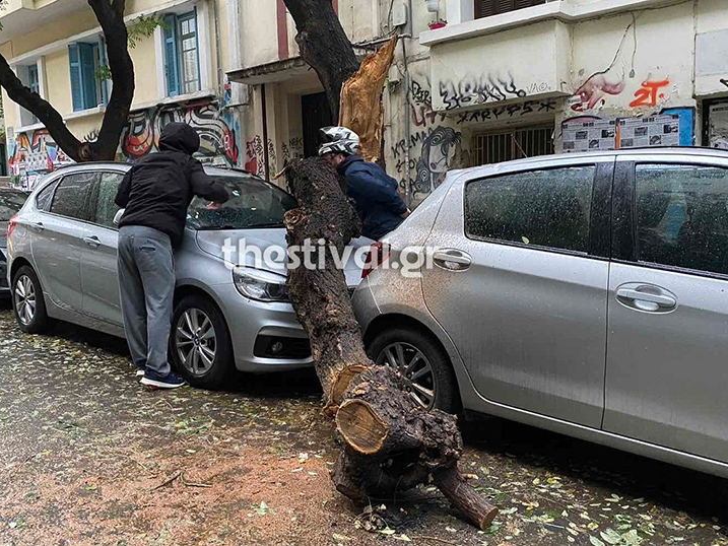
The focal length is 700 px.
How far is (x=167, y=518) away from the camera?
327 cm

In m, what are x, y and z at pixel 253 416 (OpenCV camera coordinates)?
(-0.74, 0.96, 4.67)

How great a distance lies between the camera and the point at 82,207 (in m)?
6.36

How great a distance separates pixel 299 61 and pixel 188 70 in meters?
4.30

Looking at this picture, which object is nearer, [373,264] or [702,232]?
[702,232]

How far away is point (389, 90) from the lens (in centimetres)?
1090

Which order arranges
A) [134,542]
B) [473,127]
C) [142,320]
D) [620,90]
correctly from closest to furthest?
[134,542]
[142,320]
[620,90]
[473,127]

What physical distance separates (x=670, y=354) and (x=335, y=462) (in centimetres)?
182

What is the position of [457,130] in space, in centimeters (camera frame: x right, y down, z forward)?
(134, -205, 1006)

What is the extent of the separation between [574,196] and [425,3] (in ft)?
24.3

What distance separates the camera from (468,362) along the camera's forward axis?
12.7 feet

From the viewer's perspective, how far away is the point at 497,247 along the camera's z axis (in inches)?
151

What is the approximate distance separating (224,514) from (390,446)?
92 cm

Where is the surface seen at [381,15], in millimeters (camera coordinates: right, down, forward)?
(264, -3951, 10715)

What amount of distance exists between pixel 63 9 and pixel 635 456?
16642 millimetres

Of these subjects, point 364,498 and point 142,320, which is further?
point 142,320

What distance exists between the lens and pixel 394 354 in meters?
4.30

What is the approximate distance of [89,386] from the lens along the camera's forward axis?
5.39 metres

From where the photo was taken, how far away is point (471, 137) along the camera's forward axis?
10174 mm

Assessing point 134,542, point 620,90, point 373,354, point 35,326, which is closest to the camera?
point 134,542

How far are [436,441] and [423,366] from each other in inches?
40.4

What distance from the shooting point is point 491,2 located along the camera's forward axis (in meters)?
9.60

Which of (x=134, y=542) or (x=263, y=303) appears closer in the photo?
(x=134, y=542)
